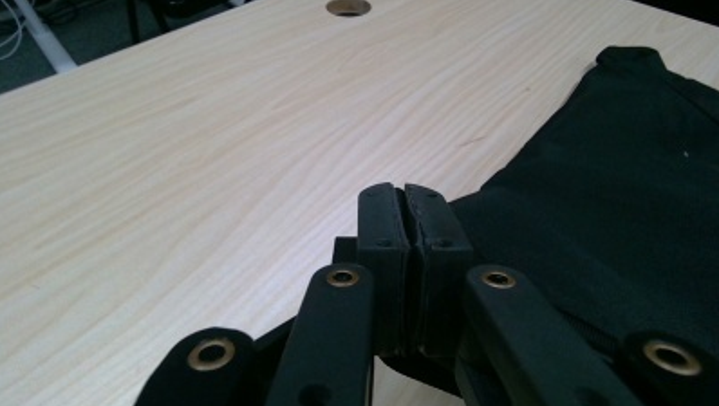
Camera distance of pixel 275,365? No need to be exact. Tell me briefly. I'd estimate 68 mm.
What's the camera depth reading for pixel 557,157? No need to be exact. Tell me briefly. About 270 mm from the camera.
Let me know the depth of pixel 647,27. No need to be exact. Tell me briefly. It's about 403 mm away.
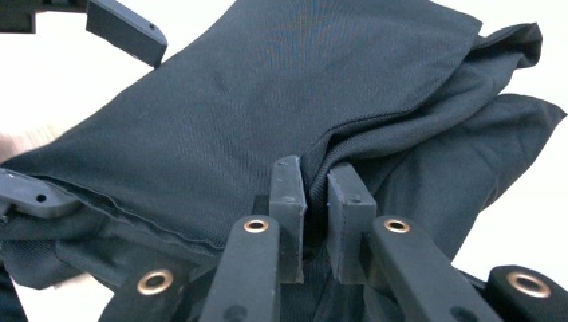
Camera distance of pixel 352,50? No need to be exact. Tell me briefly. I'd estimate 165 mm.
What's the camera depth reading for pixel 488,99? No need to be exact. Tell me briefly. About 150 mm from the camera.
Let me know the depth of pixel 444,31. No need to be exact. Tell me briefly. It's about 161 mm away.
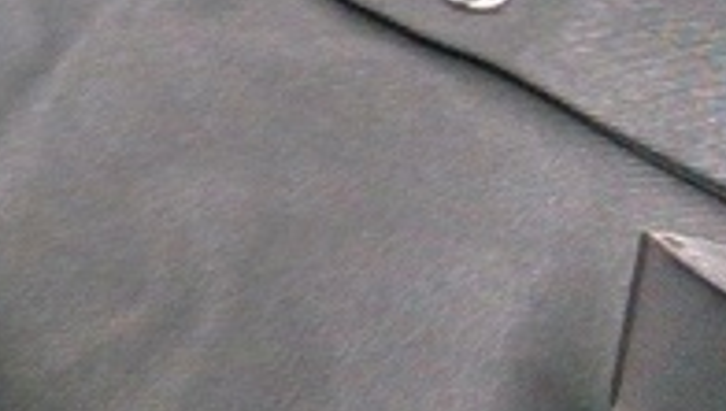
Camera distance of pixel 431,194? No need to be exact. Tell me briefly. I'd estimate 117 mm.
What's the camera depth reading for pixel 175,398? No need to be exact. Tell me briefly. About 96 mm from the camera.
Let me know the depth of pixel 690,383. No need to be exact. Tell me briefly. It's about 86 mm away.
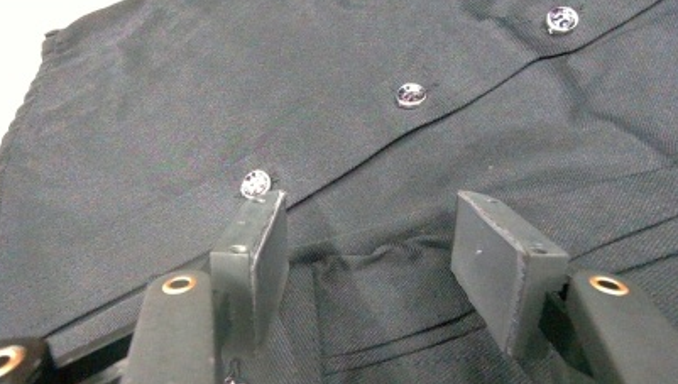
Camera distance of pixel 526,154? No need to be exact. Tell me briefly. I'd estimate 116 mm.
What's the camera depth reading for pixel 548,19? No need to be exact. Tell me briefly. About 138 mm from the camera.
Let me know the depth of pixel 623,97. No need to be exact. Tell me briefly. It's about 119 mm away.
